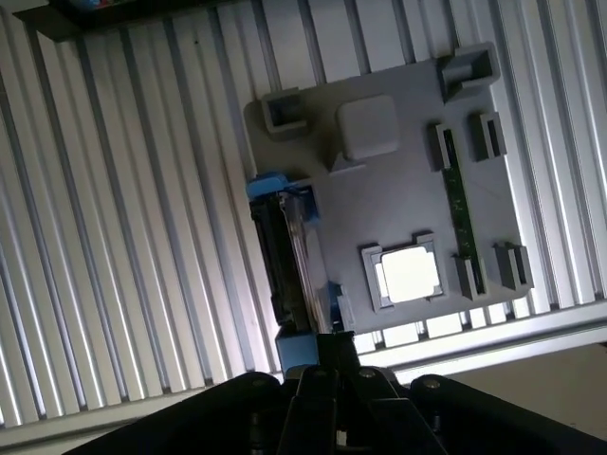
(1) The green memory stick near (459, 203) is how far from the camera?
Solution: 315 millimeters.
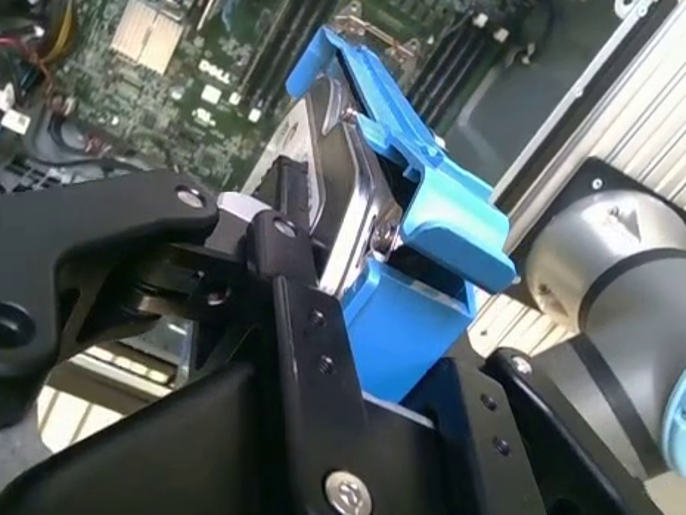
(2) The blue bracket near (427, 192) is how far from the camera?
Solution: 120 millimeters.
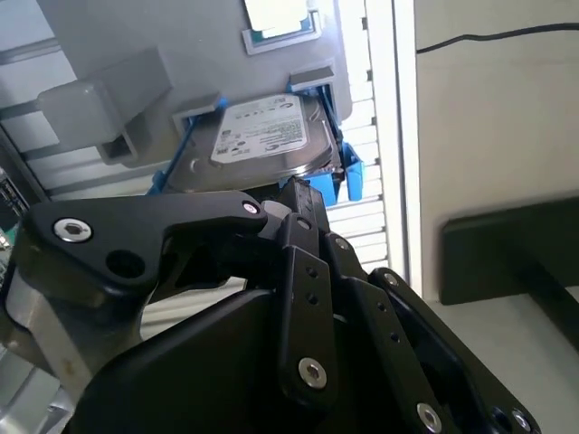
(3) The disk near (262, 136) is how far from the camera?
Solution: 223 millimeters.
